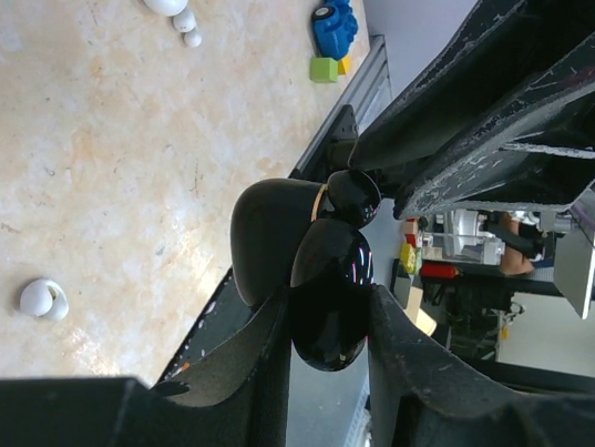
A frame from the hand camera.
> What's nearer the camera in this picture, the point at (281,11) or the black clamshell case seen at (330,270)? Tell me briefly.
The black clamshell case seen at (330,270) is closer.
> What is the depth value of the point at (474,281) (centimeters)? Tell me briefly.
Estimated at 561.6 centimeters.
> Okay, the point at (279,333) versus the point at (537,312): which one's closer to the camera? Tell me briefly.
It looks like the point at (279,333) is nearer.
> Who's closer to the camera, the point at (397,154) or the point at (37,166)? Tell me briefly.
Closer: the point at (397,154)
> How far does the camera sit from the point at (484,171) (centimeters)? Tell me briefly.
The point at (484,171) sits about 14.3 centimeters away.
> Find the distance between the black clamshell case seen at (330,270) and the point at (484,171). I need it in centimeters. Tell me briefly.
About 5.8 centimeters.
